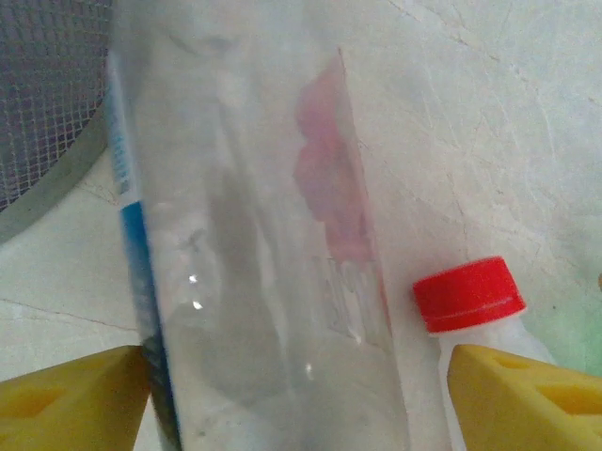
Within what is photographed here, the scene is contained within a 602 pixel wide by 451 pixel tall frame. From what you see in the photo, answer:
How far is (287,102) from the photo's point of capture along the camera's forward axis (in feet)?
0.448

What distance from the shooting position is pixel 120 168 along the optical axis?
0.405 ft

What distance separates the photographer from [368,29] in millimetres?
144

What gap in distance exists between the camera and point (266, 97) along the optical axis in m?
0.135

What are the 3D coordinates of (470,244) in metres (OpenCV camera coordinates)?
(0.065, 0.007, 0.137)

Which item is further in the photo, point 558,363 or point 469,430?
point 558,363

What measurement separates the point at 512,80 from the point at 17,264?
0.195 metres

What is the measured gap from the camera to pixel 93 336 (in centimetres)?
12.1

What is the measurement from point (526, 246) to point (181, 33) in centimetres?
15.1

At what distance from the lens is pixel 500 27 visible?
0.150m

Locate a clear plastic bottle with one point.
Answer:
(263, 235)

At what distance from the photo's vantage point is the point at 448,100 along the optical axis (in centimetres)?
14.3

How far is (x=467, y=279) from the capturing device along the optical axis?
10.8 cm

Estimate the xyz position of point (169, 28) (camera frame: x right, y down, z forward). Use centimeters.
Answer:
(-4.6, -7.2, 13.3)

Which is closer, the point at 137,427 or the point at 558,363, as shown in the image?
the point at 137,427

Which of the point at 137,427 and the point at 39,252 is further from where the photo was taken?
the point at 39,252

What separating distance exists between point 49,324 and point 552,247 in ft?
0.597

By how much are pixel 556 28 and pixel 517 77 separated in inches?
1.16
